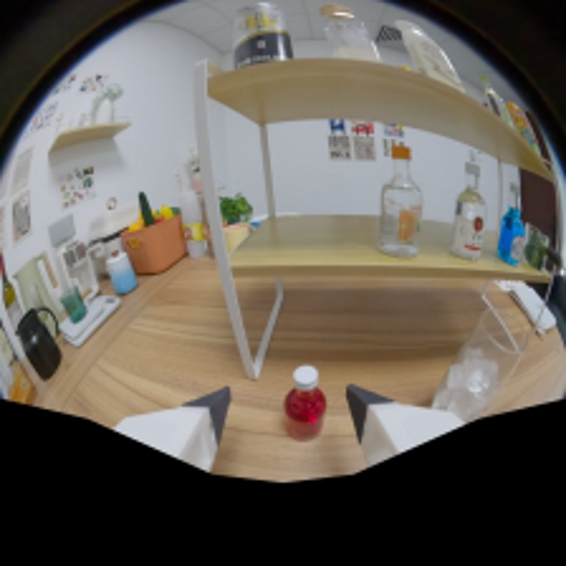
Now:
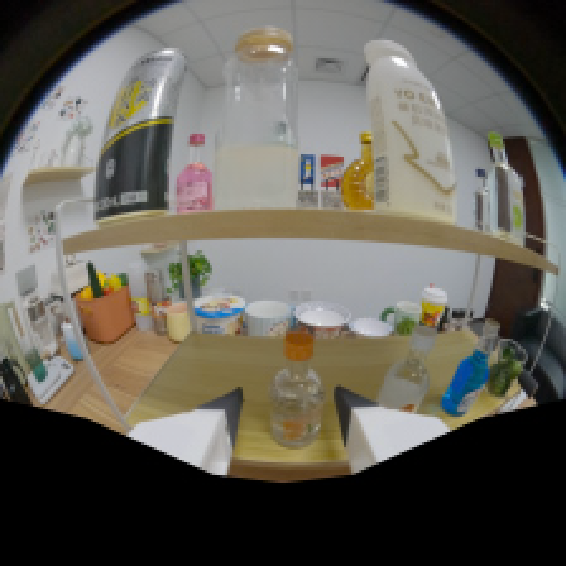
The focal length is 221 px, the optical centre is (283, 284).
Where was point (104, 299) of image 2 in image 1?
[156, 227]
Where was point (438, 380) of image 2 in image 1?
[488, 246]
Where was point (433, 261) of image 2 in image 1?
hidden
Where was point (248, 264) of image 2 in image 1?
[285, 207]
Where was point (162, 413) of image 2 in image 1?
[266, 252]
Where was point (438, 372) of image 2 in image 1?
[486, 243]
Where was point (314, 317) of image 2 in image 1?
hidden
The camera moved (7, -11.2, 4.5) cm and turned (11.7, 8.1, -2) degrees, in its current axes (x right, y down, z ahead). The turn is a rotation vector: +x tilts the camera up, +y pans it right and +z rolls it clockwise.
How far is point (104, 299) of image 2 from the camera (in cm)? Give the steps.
Same point in image 1: (156, 227)
Lens distortion: too large to triangulate
Depth ≈ 46.4 cm
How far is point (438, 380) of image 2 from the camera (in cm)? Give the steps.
Same point in image 1: (488, 246)
Lens distortion: too large to triangulate
Depth ≈ 19.4 cm
